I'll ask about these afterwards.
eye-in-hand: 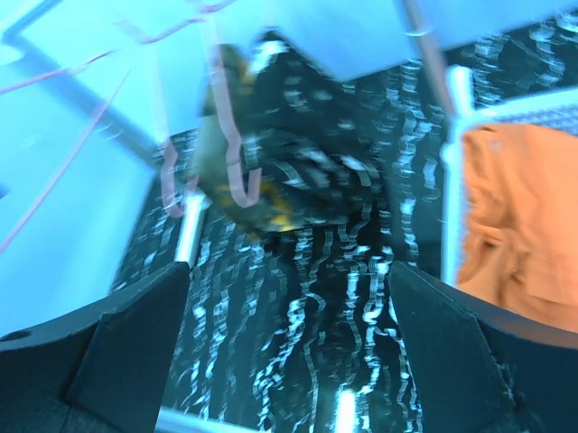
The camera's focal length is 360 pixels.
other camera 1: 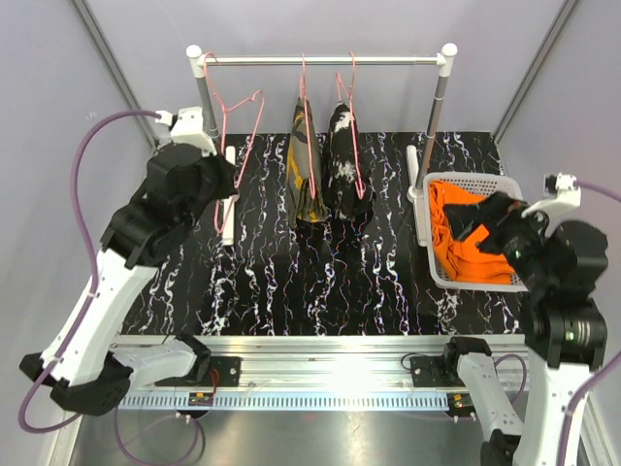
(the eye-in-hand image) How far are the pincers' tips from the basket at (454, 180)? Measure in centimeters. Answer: 36.3cm
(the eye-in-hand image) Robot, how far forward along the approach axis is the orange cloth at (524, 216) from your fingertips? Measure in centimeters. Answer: 18.2cm
